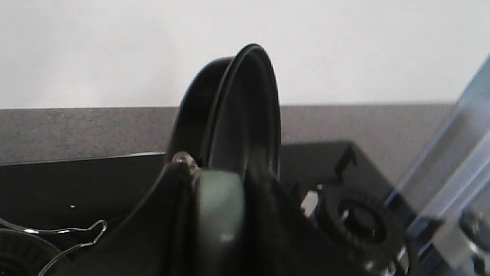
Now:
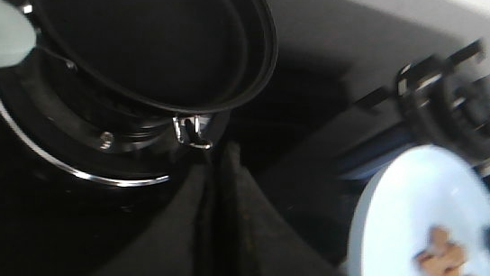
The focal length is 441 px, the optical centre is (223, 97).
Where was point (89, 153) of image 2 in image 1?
out of view
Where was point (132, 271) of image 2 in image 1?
on the gripper
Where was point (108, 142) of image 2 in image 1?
out of view
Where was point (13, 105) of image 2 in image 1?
out of view
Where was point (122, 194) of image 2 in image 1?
out of view
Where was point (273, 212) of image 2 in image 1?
on the gripper
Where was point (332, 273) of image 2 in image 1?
on the gripper
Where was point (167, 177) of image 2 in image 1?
out of view
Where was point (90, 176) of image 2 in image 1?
out of view
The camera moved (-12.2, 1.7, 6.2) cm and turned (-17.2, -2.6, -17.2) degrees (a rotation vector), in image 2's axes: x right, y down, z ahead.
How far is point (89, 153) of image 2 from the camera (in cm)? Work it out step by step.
Match in image 1: out of view, so can't triangulate
Depth ≈ 27.5 cm
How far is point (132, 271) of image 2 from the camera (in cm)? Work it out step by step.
Match in image 1: it moves with the camera, so can't triangulate
Depth ≈ 6.8 cm
